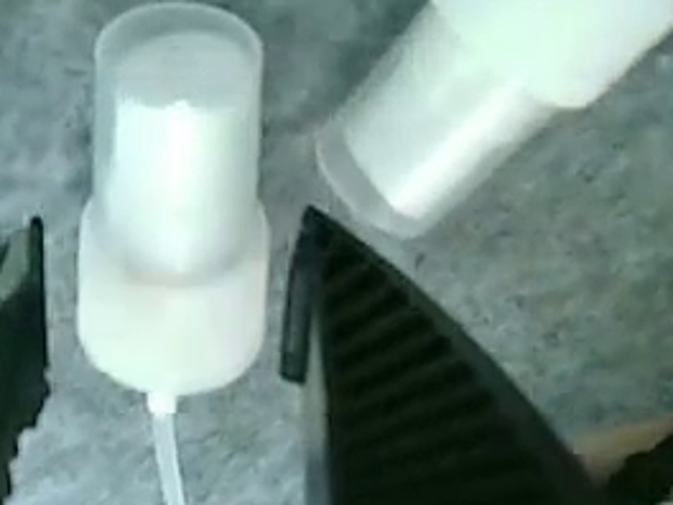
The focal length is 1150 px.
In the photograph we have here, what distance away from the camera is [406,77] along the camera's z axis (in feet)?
0.43

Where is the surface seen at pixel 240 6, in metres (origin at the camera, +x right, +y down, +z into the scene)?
(-0.010, -0.027, 0.126)

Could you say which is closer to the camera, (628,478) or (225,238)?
(225,238)

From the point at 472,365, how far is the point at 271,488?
0.10 meters

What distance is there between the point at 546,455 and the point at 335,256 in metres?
0.04

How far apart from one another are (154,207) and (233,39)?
0.068ft

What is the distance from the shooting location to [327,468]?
0.321 feet

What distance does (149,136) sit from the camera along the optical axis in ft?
0.38

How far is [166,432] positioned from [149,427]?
1.3 centimetres

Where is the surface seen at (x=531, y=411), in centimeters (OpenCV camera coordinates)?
(1.7, 1.4, 10.5)

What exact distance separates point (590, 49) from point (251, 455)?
10.1 centimetres

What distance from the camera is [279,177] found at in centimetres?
14.8

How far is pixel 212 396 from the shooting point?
18.0 cm

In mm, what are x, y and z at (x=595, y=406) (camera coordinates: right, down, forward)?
(46, 27, 223)

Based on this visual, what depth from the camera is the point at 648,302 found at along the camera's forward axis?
0.20m

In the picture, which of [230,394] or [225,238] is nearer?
[225,238]

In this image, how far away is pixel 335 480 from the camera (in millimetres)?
96

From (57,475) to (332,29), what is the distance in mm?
89

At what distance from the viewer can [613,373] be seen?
217 millimetres

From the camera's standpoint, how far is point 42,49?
120 mm
